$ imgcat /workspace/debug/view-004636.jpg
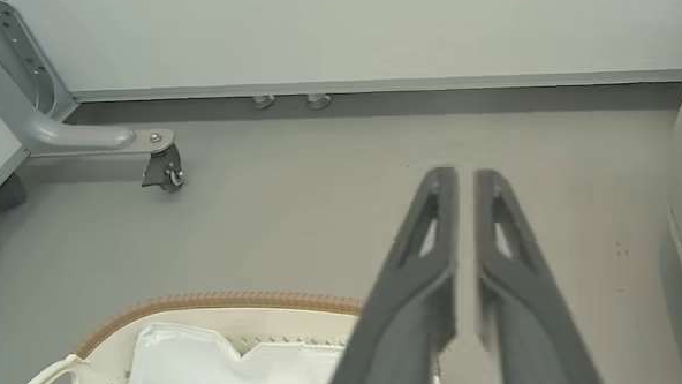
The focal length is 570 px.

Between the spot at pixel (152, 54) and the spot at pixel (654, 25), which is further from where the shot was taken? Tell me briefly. The more distant is the spot at pixel (152, 54).
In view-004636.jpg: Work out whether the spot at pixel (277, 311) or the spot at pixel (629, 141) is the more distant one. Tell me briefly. The spot at pixel (629, 141) is farther.
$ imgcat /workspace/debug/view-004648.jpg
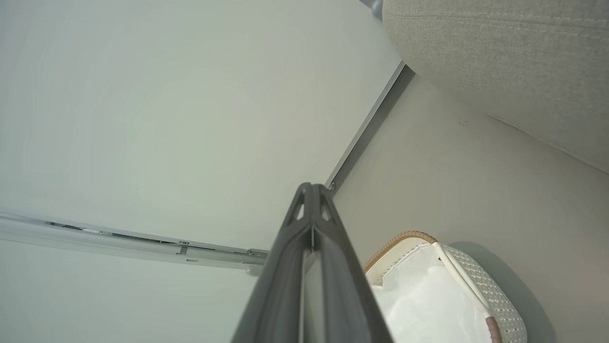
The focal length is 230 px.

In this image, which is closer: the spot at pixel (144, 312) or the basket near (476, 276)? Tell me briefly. Should be the basket near (476, 276).
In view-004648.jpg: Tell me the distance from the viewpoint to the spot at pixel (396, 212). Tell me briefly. About 64.8 centimeters from the camera.
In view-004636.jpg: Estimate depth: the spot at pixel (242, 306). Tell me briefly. Estimated at 48.5 centimeters.
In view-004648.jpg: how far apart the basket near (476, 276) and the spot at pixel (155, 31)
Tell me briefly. They're about 80.4 centimeters apart.
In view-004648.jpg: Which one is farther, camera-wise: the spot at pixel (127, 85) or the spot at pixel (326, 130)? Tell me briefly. The more distant is the spot at pixel (326, 130).
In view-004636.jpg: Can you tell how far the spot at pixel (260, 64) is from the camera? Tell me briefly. I'd say 85.1 centimeters.
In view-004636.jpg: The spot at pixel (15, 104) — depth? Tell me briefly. It's 84.7 centimeters away.
